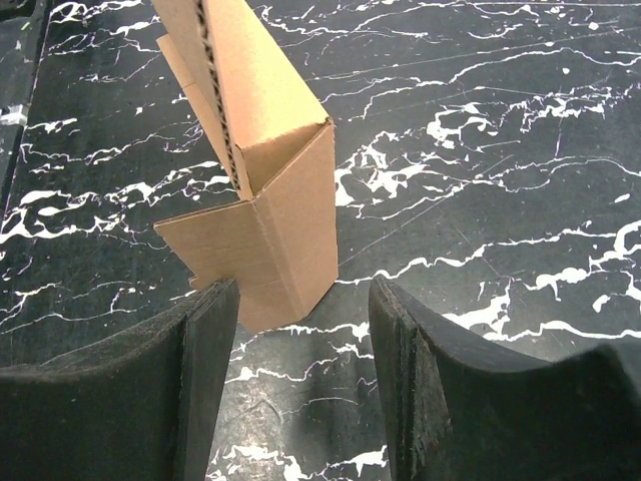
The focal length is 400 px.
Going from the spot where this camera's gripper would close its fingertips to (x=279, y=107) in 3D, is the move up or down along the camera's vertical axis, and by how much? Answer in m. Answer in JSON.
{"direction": "up", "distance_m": 0.057}

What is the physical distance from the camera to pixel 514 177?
0.812 feet

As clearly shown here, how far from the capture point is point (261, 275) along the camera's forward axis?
6.06 inches

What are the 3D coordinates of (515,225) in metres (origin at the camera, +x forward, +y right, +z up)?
(0.236, 0.117, 0.011)

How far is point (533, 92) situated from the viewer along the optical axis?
0.270 meters

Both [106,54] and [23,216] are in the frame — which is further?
[106,54]

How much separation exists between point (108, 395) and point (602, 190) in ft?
0.905

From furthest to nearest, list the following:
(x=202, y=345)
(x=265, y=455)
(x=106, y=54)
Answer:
(x=106, y=54) > (x=265, y=455) > (x=202, y=345)

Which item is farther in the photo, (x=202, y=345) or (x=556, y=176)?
(x=556, y=176)

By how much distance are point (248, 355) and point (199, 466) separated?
11.4 cm

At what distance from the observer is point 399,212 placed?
9.74 inches

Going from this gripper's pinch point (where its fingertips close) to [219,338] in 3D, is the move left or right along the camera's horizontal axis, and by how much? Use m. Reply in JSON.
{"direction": "left", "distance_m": 0.027}

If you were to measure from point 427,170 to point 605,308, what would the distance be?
0.417ft

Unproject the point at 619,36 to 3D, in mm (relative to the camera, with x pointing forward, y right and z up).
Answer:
(279, 213, 149)

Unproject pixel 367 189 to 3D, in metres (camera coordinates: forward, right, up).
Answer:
(0.256, 0.030, 0.035)

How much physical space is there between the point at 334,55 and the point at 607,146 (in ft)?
0.654

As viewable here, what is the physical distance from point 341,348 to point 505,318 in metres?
0.092

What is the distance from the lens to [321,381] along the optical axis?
0.216 metres

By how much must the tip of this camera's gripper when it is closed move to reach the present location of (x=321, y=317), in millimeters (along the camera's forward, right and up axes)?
(80, 8, -25)

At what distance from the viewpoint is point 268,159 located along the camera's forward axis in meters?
0.115

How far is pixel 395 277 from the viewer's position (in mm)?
233

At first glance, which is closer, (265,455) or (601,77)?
(265,455)

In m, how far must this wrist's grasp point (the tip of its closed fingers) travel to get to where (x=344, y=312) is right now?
0.085

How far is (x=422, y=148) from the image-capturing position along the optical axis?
26.3 cm

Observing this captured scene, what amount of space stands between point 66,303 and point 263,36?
0.708 feet

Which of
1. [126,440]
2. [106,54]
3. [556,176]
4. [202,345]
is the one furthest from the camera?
[106,54]

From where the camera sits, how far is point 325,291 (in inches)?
8.88
